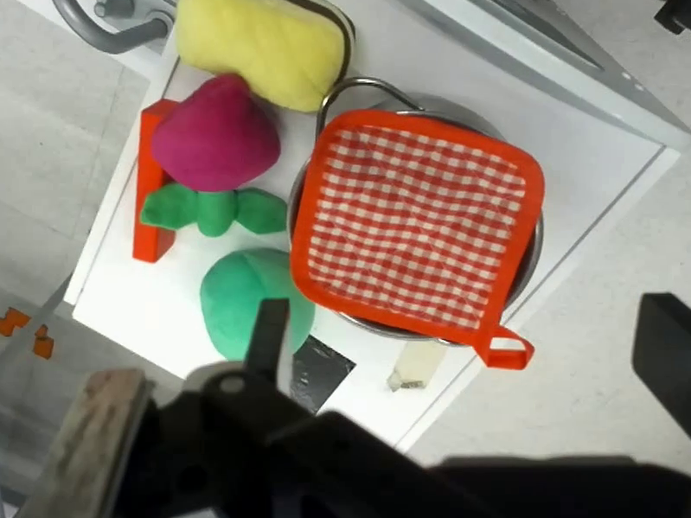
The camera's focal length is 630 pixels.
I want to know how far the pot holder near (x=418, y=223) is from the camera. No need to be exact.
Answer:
30 centimetres.
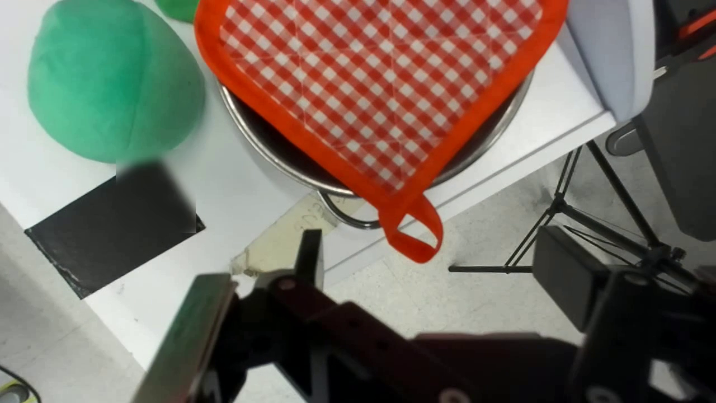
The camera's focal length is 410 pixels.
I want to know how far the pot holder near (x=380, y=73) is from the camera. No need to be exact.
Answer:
15 centimetres.
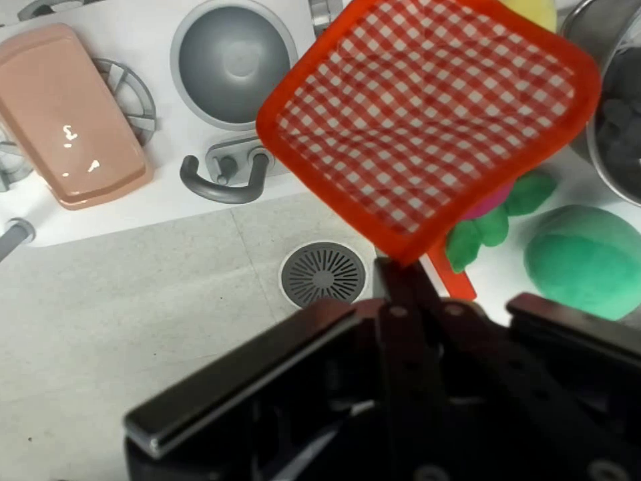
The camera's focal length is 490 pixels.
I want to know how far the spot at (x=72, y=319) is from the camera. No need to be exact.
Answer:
140 centimetres.
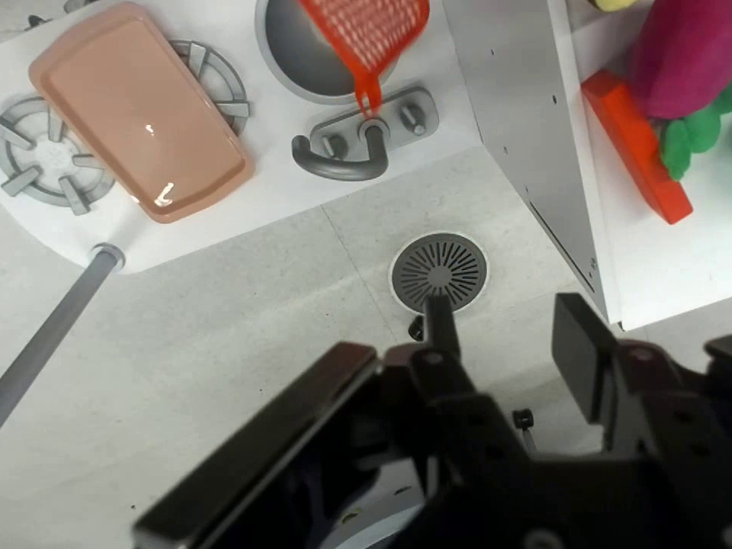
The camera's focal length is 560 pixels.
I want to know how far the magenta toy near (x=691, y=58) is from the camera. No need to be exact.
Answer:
23 centimetres.
